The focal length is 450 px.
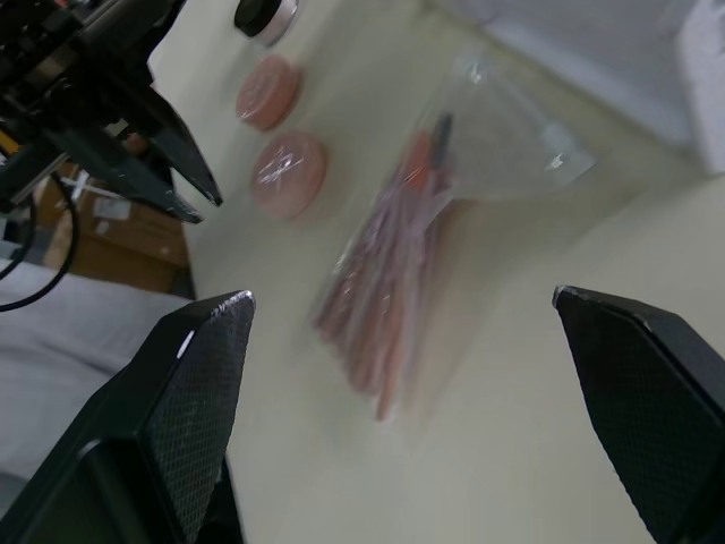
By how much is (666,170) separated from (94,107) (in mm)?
201

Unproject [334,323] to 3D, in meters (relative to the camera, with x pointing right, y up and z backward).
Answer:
(-0.013, -0.026, -0.210)

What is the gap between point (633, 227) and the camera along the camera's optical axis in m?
0.14

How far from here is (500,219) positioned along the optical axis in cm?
17.3

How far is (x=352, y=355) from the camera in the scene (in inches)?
7.76

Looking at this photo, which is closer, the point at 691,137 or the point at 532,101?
the point at 691,137

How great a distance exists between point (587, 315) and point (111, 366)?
711mm

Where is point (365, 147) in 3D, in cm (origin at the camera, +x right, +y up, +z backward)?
(0.2, 6.6, -24.4)

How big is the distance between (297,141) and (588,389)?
23.4cm

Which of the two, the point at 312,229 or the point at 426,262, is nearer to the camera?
the point at 426,262

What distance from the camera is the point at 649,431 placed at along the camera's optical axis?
0.07 meters

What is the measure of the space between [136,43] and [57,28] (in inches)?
1.11

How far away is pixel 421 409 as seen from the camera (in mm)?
169

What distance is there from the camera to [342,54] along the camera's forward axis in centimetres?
29.3

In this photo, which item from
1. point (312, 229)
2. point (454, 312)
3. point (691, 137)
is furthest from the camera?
point (312, 229)

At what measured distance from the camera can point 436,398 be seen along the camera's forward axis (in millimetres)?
167

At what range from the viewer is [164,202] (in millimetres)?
159
